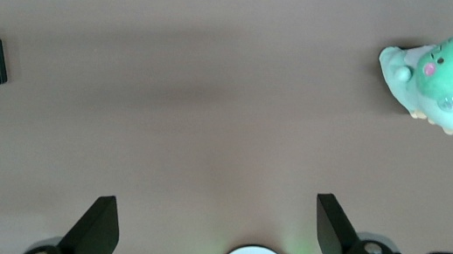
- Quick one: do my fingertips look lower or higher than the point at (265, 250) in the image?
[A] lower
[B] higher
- [B] higher
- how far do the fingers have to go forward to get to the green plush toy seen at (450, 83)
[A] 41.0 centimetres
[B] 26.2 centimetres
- [B] 26.2 centimetres
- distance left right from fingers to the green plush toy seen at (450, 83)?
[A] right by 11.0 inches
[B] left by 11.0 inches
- [A] right by 11.0 inches
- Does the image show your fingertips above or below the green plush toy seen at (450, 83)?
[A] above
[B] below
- [B] below
